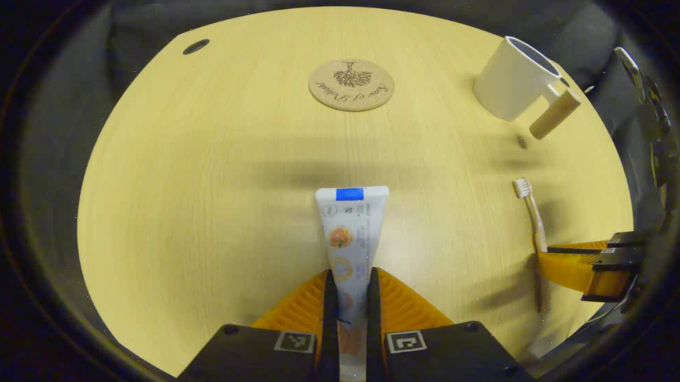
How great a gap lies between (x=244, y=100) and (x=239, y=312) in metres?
0.258

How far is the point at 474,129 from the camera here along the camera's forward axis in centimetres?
21.8

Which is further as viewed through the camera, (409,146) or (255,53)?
(255,53)

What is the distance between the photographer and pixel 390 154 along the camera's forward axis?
203 mm

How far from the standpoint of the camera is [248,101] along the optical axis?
22.7 cm

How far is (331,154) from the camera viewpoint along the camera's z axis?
0.202m

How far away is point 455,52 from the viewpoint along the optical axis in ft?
0.927

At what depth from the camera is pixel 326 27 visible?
0.300 metres

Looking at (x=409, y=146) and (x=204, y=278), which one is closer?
(x=204, y=278)

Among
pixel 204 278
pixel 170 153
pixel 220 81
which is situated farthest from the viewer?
pixel 220 81

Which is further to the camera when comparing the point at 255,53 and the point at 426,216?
the point at 255,53

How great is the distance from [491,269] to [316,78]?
0.309 metres

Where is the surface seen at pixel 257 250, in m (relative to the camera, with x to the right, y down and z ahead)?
(-0.070, 0.058, 0.171)

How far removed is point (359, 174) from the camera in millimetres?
196

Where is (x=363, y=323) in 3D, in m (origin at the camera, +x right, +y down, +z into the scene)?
(0.014, 0.095, 0.116)

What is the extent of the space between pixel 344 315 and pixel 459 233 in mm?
129

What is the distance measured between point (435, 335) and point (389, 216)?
0.126m

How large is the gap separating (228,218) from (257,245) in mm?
39

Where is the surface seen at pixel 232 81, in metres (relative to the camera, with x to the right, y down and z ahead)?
(-0.149, -0.167, 0.242)

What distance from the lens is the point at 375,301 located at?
10.6cm

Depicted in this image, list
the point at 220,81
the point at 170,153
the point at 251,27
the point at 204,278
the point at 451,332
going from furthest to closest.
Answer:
the point at 251,27 > the point at 220,81 > the point at 170,153 > the point at 204,278 > the point at 451,332

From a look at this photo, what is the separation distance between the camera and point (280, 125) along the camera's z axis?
0.214 m

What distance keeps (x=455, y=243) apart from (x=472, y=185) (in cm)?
6.9
